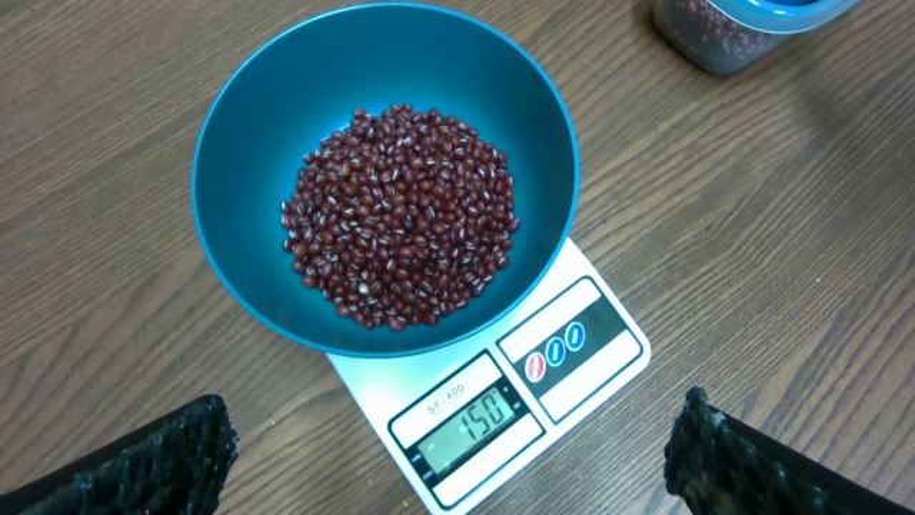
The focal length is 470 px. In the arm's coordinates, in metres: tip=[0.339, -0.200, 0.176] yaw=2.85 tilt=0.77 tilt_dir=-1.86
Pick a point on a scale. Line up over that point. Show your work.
Scale: at (468, 405)
Going straight down, the gripper lands at: (455, 415)
Error right in the picture ~ 0.007 m
Error up in the picture ~ 0.004 m
Picture right, in the arm's axes = (cos(yaw), sin(yaw)) = (cos(2.85), sin(2.85)) = (-0.958, 0.287)
Picture up, in the arm's axes = (-sin(yaw), cos(yaw)) = (-0.287, -0.958)
Move = error right * picture right + error up * picture up = 0.007 * (-0.958, 0.287) + 0.004 * (-0.287, -0.958) = (-0.008, -0.002) m
Goal = tip + move = (0.339, -0.200) + (-0.008, -0.002) = (0.331, -0.202) m
Length of the move = sqrt((-0.008)**2 + (-0.002)**2) = 0.008 m
Already lined up (within 0.02 m)? 0.008 < 0.02, so yes
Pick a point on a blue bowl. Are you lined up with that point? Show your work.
Blue bowl: at (373, 56)
Going straight down, the gripper lands at: (455, 415)
Error right in the picture ~ -0.046 m
Error up in the picture ~ 0.179 m
Picture right, in the arm's axes = (cos(yaw), sin(yaw)) = (cos(2.85), sin(2.85)) = (-0.958, 0.287)
Picture up, in the arm's axes = (-sin(yaw), cos(yaw)) = (-0.287, -0.958)
Move = error right * picture right + error up * picture up = -0.046 * (-0.958, 0.287) + 0.179 * (-0.287, -0.958) = (-0.007, -0.185) m
Goal = tip + move = (0.339, -0.200) + (-0.007, -0.185) = (0.332, -0.385) m
Length of the move = sqrt((-0.007)**2 + (-0.185)**2) = 0.185 m
Lined up (within 0.02 m)? 0.185 >= 0.02, so no
